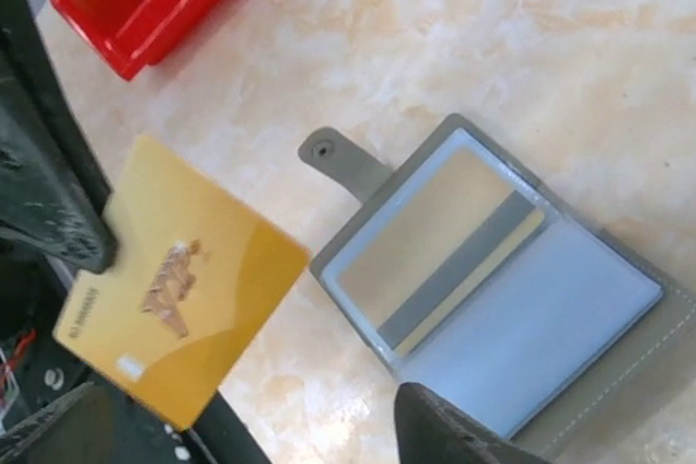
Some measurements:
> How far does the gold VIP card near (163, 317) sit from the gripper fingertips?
Approximately 2.0 in.
